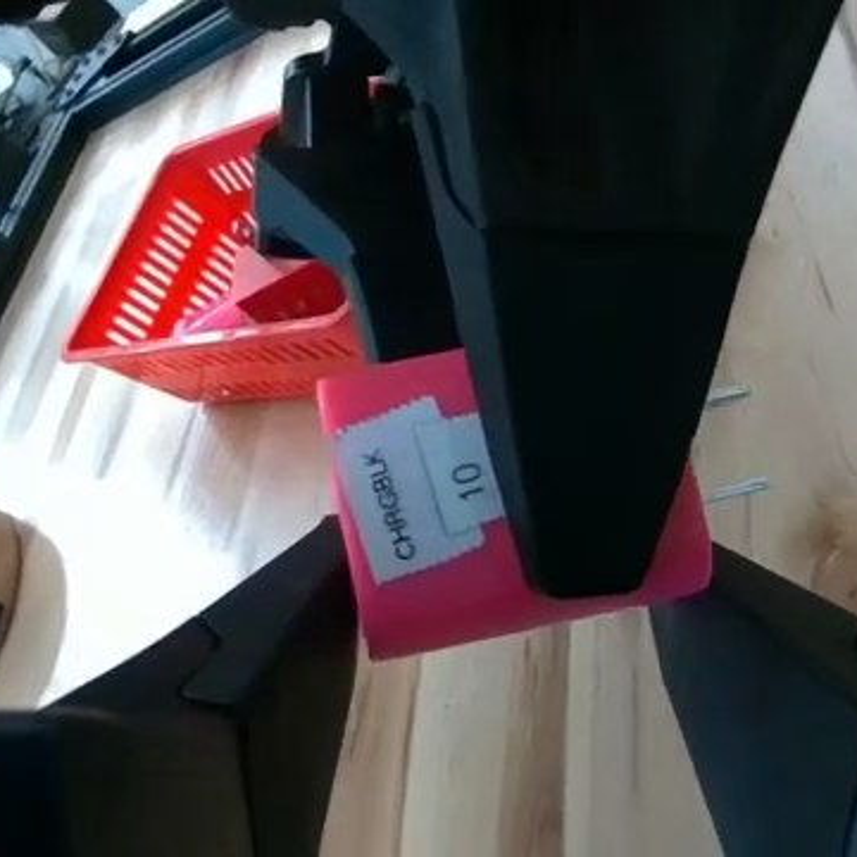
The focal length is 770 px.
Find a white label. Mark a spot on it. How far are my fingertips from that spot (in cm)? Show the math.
Where the fingertips would meet: at (503, 568), depth ≈ 11.0 cm
White label: at (413, 455), depth ≈ 7.8 cm
Forward = object depth - fingertip depth = 7.8 - 11.0 = -3.2 cm
Right of the fingertips ≈ -1.2 cm
Down from the fingertips ≈ -1.7 cm
Total distance = √(forward² + right² + down²) = √((-3.2)² + (-1.2)² + (-1.7)²) = 3.8 cm
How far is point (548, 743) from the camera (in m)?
0.186
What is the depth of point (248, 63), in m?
0.498
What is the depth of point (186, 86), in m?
0.537
